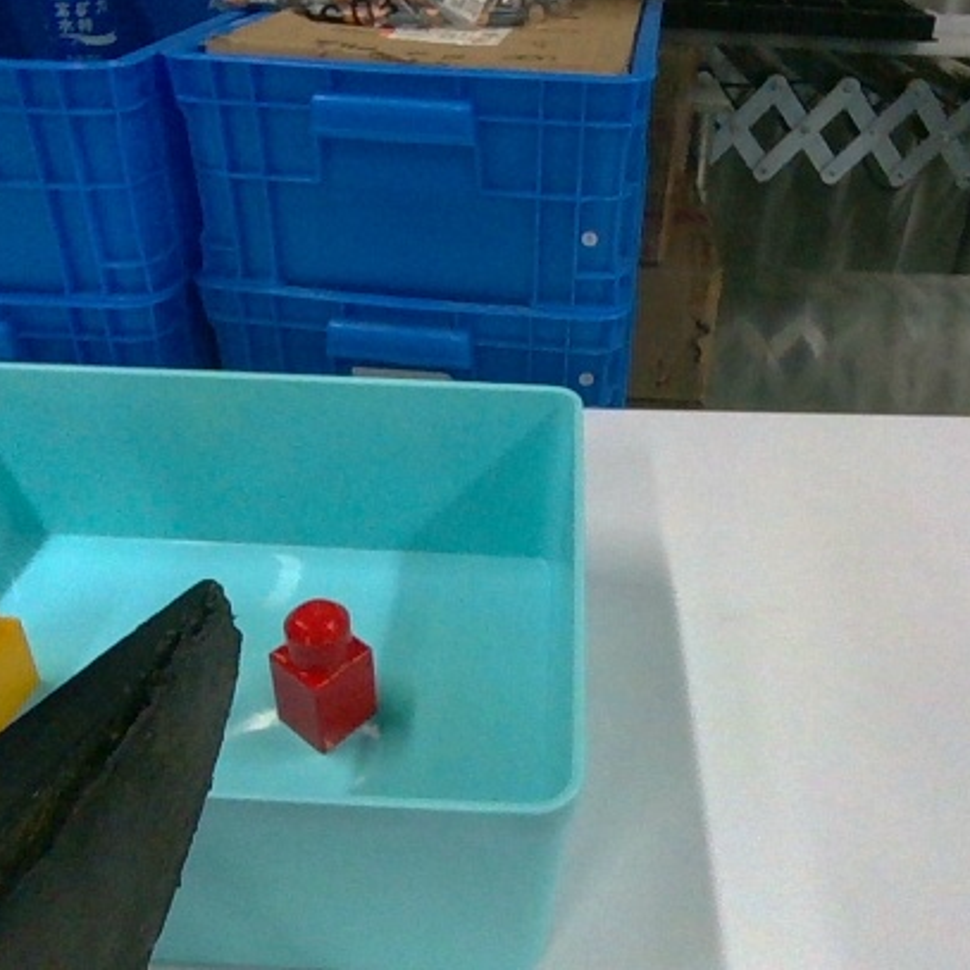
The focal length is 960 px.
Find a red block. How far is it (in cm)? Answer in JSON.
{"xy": [322, 675], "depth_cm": 37.6}
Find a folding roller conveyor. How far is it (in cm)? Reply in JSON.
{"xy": [875, 122], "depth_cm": 147.7}
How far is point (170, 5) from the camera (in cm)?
94.3
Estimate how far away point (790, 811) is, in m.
0.38
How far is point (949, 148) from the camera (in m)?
1.51
